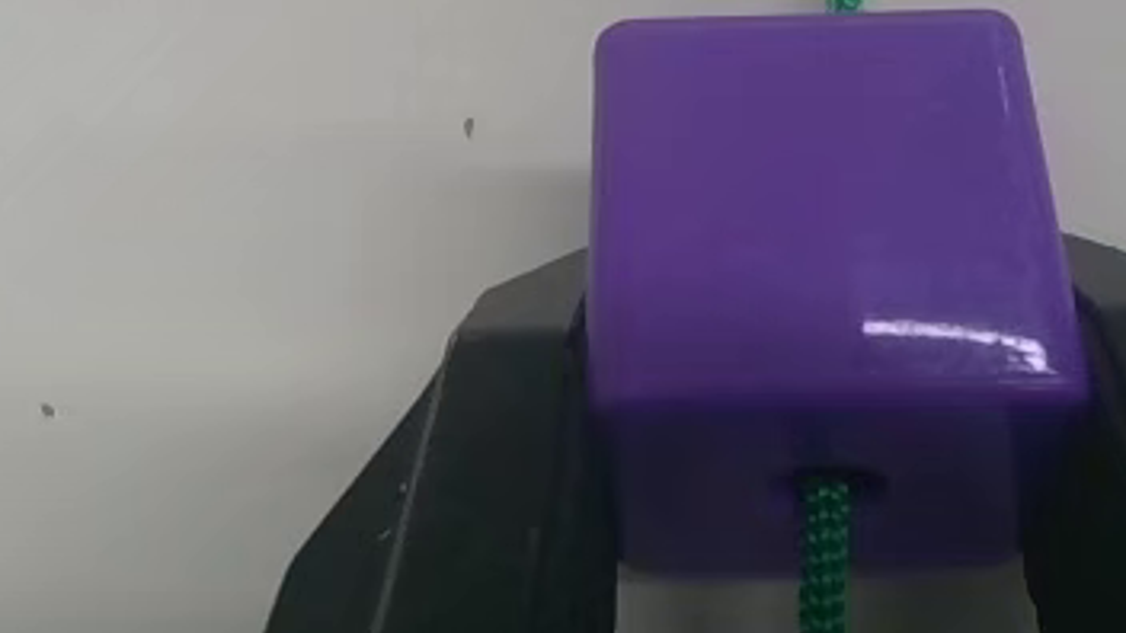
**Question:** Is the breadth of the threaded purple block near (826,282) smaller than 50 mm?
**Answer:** yes

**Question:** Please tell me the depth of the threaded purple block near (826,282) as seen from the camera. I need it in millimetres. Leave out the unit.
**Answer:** 75

